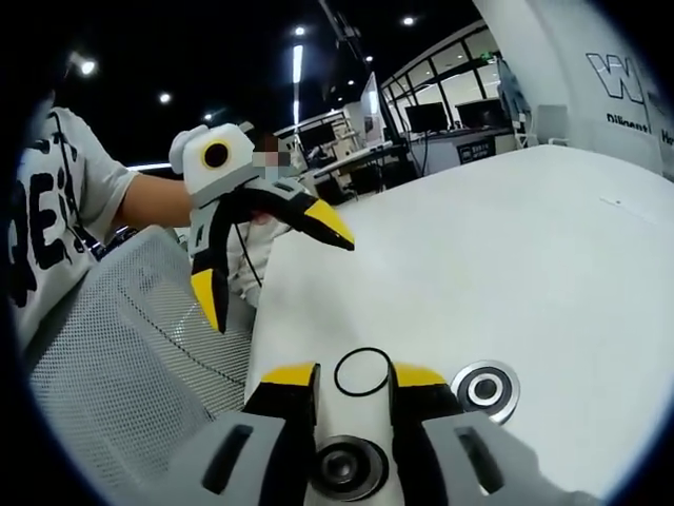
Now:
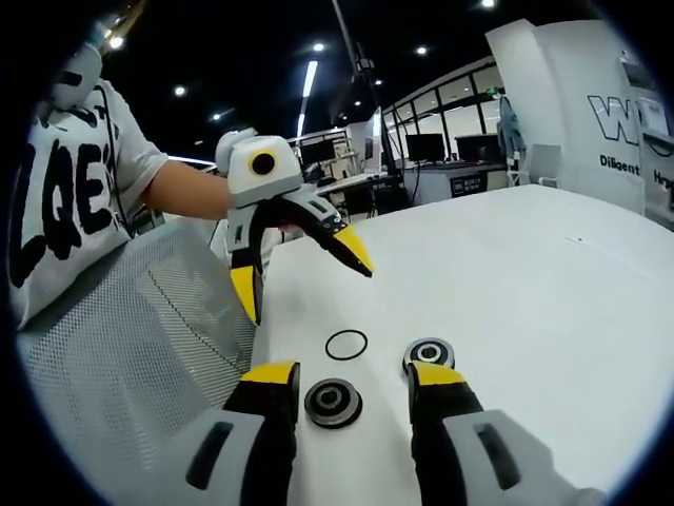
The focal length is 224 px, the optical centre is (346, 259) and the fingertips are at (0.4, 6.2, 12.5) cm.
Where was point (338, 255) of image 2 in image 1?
[314, 234]
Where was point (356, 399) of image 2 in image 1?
[379, 467]
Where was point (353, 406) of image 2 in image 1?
[371, 478]
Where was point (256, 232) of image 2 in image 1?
[220, 230]
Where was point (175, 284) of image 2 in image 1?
[153, 301]
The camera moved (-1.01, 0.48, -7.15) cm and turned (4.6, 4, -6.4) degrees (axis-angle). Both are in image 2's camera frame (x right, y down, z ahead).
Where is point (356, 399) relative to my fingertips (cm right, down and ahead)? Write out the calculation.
In image 1: (379, 467)
Lens distortion: too large to triangulate
Depth ≈ 14.3 cm
Right of the camera ≈ 0.7 cm
Down from the camera ≈ 10.3 cm
Offset = (right, down, depth) − fingertips = (0.7, 10.3, 14.3) − (0.4, 6.2, 12.5) = (0.3, 4.1, 1.8) cm
Between the fingers? no
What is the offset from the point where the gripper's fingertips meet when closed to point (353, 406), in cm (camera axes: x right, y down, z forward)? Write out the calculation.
In image 1: (371, 478)
Lens distortion: too large to triangulate
Depth ≈ 13.7 cm
Right of the camera ≈ 0.5 cm
Down from the camera ≈ 10.6 cm
Offset = (right, down, depth) − fingertips = (0.5, 10.6, 13.7) − (0.4, 6.2, 12.5) = (0.1, 4.4, 1.2) cm
Between the fingers? no
